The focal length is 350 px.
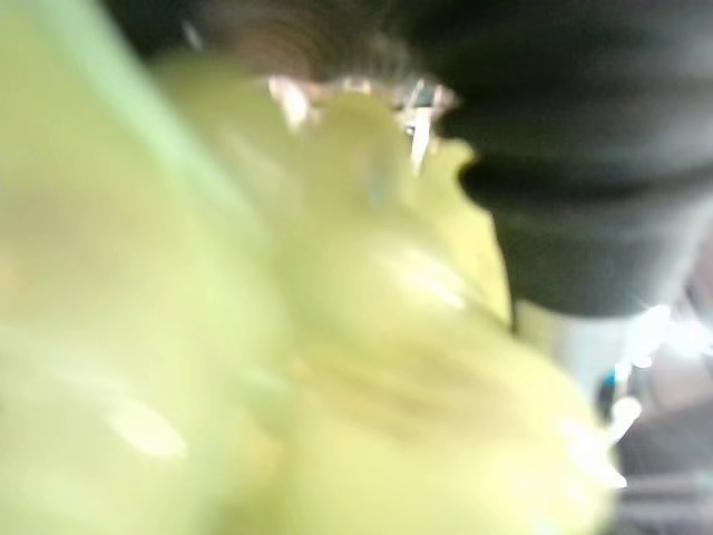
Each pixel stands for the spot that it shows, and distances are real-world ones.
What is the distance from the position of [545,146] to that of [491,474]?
61 mm

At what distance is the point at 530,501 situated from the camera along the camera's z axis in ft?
0.200

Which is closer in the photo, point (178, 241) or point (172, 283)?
point (178, 241)

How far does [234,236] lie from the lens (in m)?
0.069

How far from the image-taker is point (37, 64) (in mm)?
69

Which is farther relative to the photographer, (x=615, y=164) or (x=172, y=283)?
(x=172, y=283)

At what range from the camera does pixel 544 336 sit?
72 mm

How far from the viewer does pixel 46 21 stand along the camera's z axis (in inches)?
2.75

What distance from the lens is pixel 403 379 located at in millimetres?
68

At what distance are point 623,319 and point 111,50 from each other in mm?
131

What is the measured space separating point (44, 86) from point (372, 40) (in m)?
0.067

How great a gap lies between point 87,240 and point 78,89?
1.30 inches

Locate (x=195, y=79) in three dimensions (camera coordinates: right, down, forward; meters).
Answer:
(-0.035, -0.043, 0.073)

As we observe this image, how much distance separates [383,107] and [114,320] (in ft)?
0.251

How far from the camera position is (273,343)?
6.7 centimetres

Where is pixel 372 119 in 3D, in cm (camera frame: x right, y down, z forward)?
(0.2, -3.9, 8.0)

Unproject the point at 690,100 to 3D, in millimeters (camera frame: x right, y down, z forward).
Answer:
(58, -33, 61)

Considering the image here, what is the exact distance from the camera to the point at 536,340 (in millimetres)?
74

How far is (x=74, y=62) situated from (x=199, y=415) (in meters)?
0.082

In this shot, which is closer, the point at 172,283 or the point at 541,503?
the point at 541,503

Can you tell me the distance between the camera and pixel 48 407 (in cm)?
6.4
